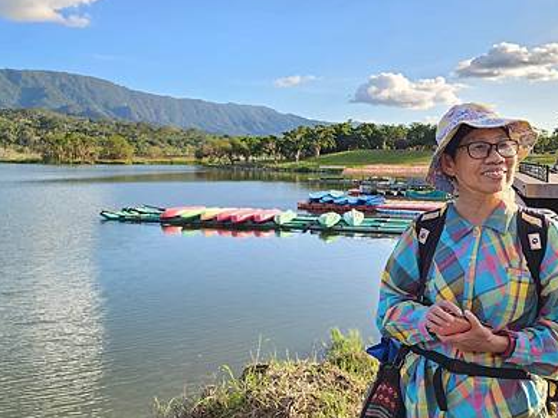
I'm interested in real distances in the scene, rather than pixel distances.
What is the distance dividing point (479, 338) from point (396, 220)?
25.0 meters

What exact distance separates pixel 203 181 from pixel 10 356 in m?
48.1

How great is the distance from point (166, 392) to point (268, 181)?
5047 cm

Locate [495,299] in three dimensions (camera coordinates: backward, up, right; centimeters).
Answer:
(-187, -29, 69)

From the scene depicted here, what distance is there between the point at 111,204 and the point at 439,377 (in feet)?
115

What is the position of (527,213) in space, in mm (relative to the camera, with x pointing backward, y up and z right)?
(-1896, -13, 804)

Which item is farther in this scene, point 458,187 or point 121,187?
point 121,187

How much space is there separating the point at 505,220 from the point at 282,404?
3442 millimetres

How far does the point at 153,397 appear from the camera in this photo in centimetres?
774

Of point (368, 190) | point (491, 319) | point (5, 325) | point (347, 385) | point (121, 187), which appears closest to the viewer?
point (491, 319)

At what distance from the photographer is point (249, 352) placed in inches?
370

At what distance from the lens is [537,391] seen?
74.9 inches

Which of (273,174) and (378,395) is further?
(273,174)

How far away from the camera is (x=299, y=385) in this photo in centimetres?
521

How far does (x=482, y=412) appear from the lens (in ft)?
6.09

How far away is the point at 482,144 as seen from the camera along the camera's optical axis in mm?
1961

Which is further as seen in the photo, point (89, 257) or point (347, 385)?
point (89, 257)

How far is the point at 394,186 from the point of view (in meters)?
41.7

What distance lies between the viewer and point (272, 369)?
6.12 meters

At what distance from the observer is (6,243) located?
2107 centimetres

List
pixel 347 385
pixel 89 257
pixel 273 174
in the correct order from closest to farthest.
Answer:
pixel 347 385 < pixel 89 257 < pixel 273 174

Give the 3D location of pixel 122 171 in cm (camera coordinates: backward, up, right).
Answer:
(-7857, 502, -2070)

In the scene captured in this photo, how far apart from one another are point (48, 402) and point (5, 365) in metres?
1.86
